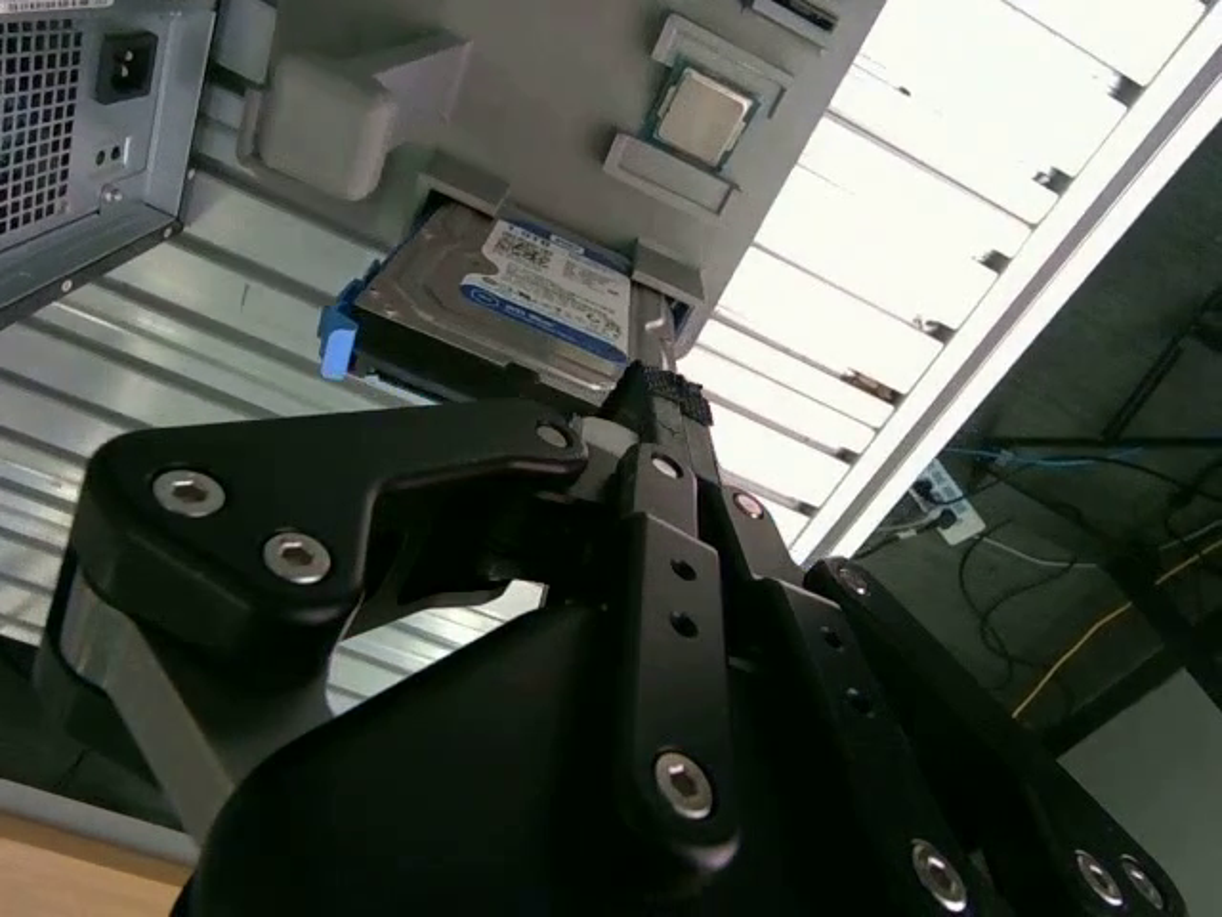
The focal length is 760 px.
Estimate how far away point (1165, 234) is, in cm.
113.2
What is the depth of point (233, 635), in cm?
6.6
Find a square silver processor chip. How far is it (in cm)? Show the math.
Position in the image: (701, 113)
Opposite edges: (663, 98), (740, 136)
Size in pixels = sqrt((740 - 663)^2 + (136 - 98)^2) = 86 px
Real size ≈ 3.5 cm
Depth = focal length * real size / size in pixels = 760 * 3.5 / 86 = 30.9 cm
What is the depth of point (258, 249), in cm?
36.2
